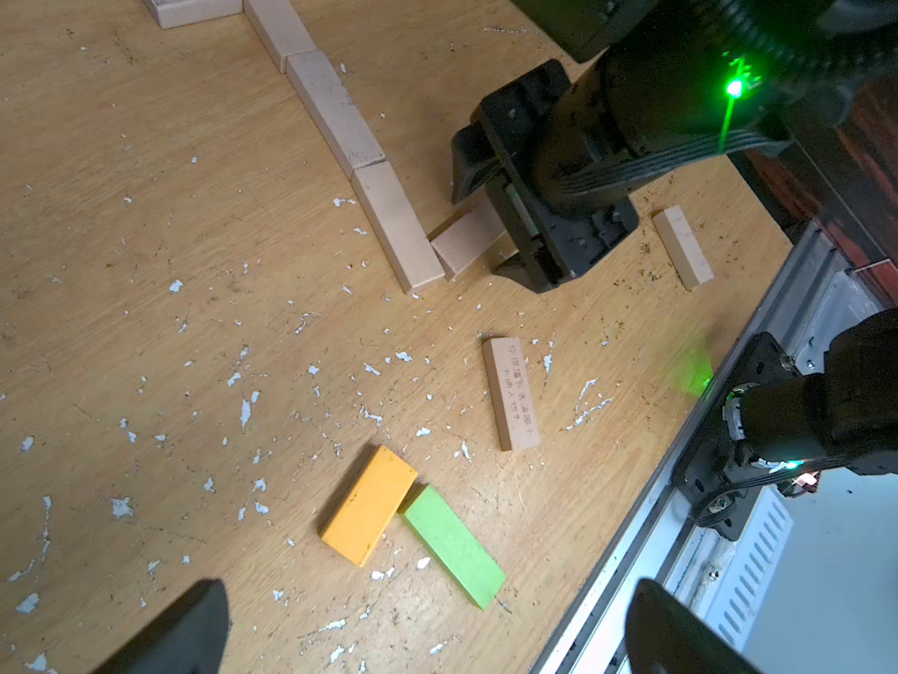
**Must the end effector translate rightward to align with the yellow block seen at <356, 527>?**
no

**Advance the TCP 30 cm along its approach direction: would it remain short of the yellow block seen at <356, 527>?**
no

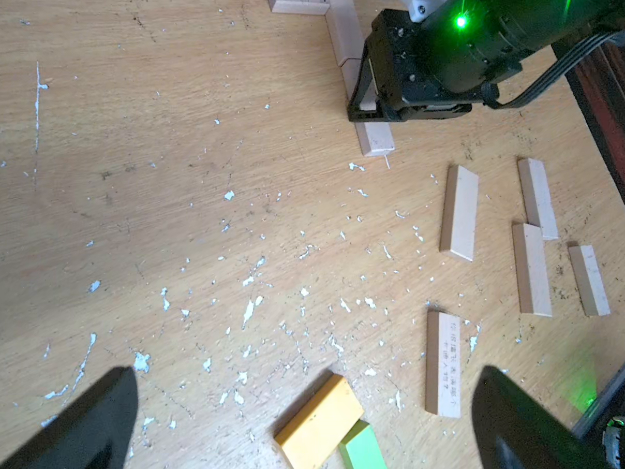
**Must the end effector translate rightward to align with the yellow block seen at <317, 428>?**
yes

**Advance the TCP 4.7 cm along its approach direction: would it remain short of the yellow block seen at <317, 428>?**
yes

